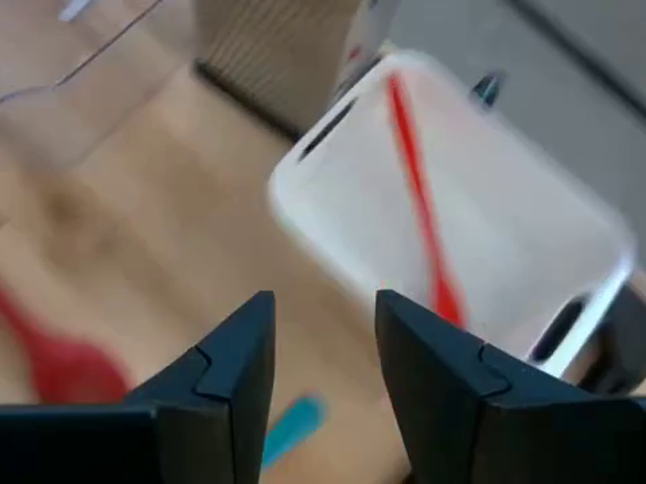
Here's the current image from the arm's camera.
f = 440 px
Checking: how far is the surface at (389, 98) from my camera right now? 30.2 cm.
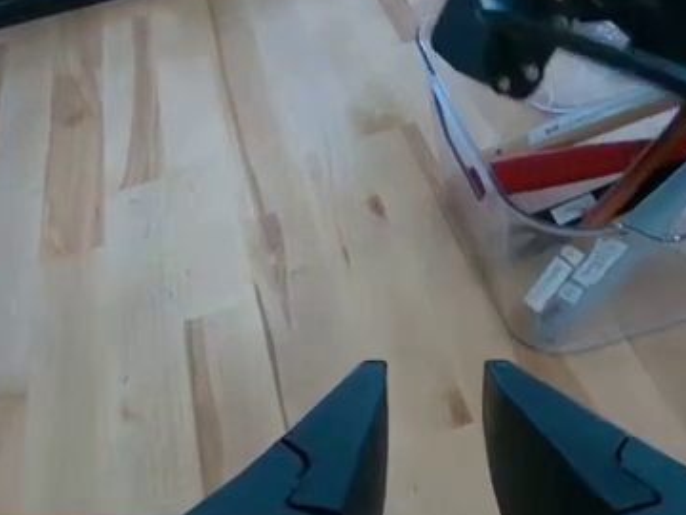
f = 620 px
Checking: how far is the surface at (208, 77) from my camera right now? 51.0 cm.
